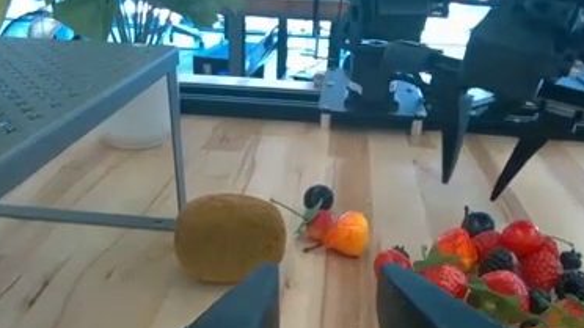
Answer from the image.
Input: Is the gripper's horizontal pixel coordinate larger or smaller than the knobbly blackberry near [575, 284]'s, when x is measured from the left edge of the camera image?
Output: smaller
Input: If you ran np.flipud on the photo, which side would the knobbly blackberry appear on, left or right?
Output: right
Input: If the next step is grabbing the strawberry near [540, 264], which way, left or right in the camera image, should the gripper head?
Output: right
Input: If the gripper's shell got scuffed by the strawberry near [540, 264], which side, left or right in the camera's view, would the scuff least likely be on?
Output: left
